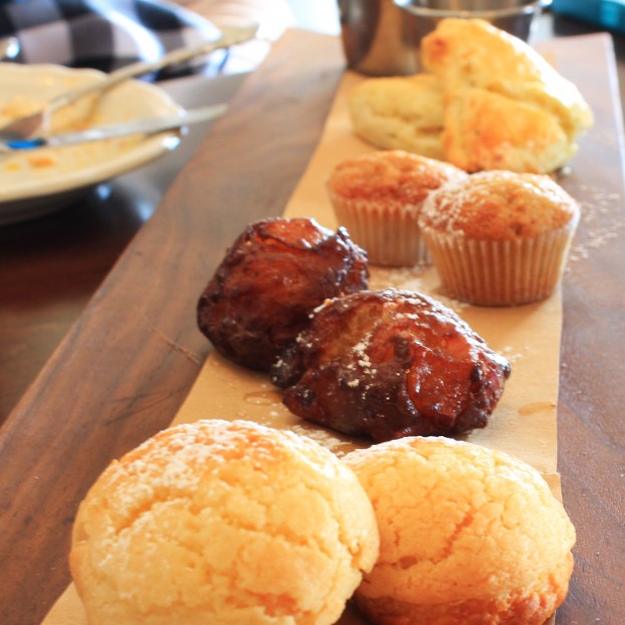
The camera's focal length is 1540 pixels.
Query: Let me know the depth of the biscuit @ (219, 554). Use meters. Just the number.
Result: 0.355
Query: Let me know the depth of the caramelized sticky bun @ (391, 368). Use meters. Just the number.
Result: 0.453
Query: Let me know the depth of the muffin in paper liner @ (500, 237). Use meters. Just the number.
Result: 0.532
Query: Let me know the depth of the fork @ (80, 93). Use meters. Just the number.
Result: 0.738
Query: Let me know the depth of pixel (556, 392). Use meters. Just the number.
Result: 0.476
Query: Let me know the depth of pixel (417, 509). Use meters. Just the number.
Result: 0.379
